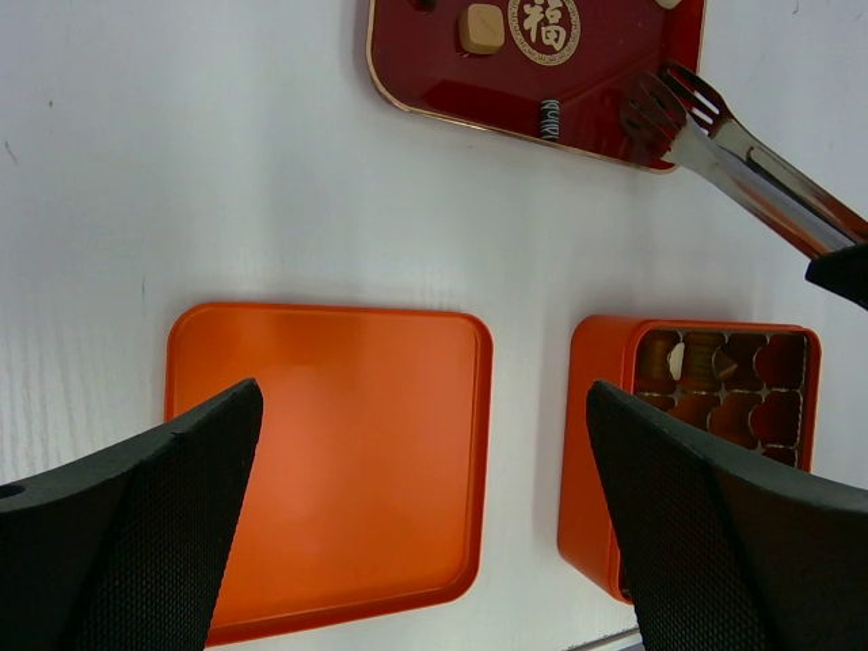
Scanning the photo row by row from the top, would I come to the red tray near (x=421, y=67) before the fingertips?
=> Yes.
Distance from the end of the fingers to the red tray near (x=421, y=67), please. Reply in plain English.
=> Straight-line range from the fingertips to the red tray near (x=421, y=67): 0.238 m.
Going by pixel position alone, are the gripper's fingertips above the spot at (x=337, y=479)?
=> Yes.
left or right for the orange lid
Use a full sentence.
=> To line up with the orange lid, the gripper must shift left.
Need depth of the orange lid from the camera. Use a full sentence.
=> Looking through the camera, the orange lid is about 0.320 m away.
